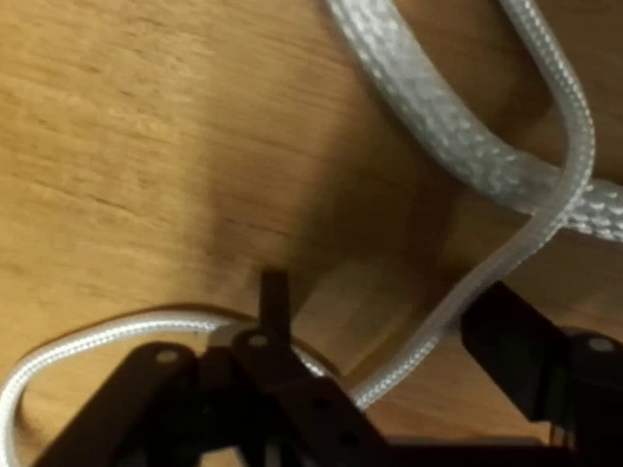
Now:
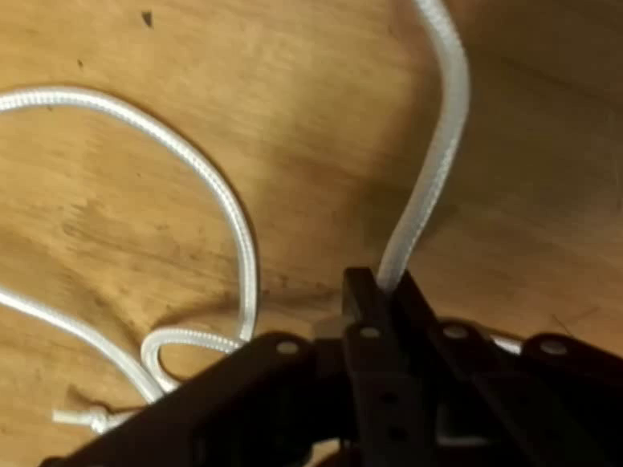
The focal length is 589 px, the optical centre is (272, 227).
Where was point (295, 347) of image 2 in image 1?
on the gripper
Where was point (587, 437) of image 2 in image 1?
on the gripper
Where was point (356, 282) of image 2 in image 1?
on the gripper
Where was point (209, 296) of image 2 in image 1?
out of view
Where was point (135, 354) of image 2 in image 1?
out of view
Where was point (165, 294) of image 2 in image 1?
out of view
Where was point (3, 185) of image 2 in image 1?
hidden
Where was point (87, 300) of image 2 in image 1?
out of view
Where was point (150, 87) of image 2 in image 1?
hidden
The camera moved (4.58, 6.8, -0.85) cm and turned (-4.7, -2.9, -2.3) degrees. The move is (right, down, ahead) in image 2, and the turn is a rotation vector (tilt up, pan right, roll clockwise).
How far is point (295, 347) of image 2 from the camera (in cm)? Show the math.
In image 1: it moves with the camera, so can't triangulate
Estimated depth ≈ 12.0 cm
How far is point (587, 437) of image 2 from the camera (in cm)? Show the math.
In image 1: it moves with the camera, so can't triangulate
Estimated depth ≈ 8.8 cm
